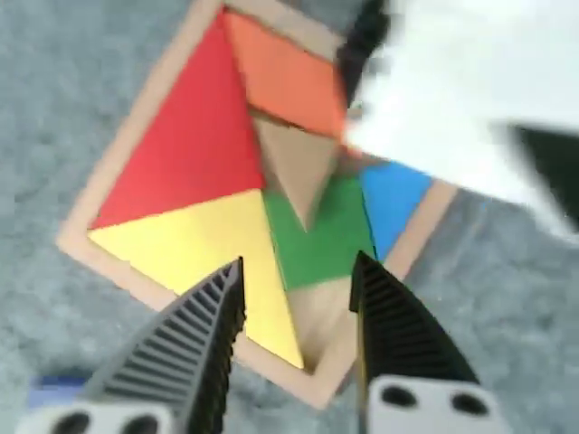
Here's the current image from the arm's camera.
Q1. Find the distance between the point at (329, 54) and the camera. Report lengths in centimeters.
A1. It's 15.6 cm away.

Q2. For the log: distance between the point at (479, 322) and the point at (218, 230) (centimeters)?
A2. The distance is about 10.6 cm.

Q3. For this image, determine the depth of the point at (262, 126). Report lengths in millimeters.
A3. 158 mm or so.

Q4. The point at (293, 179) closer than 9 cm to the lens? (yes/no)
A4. no

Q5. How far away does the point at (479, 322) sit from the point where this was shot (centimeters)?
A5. About 15.7 cm.

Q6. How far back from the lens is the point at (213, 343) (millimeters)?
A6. Roughly 91 mm.

